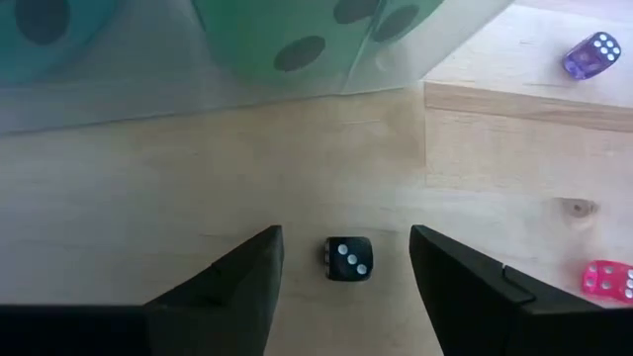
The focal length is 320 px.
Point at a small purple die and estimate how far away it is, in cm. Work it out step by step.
Location: (592, 53)
Endpoints: (581, 41), (601, 71)
Size in the image = √((601 - 581)² + (71 - 41)²) = 36 px
Actual size ≈ 1.5 cm
Distance from the camera = focal length × actual size / size in the image = 320 × 1.5 / 36 = 13.3 cm
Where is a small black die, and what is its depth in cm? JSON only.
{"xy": [348, 259], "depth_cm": 10.4}
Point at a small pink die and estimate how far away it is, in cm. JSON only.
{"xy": [608, 280], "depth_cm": 11.7}
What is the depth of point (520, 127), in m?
0.131
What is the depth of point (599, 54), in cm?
13.1
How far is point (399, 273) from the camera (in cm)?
11.4
